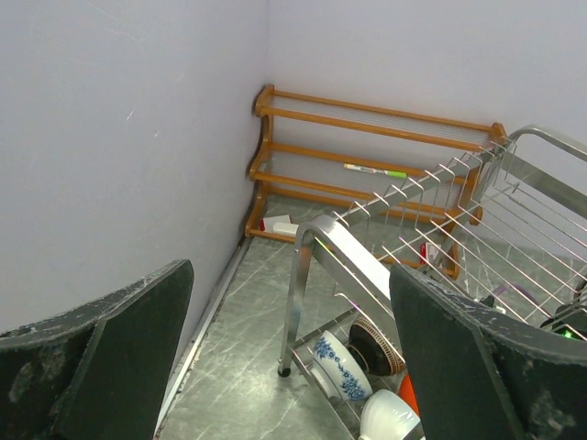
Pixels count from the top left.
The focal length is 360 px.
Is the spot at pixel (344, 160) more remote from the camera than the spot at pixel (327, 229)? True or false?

True

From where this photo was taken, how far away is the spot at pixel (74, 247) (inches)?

~12.9 inches

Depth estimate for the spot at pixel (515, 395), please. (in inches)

~2.6 inches

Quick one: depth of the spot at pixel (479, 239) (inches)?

~35.3 inches

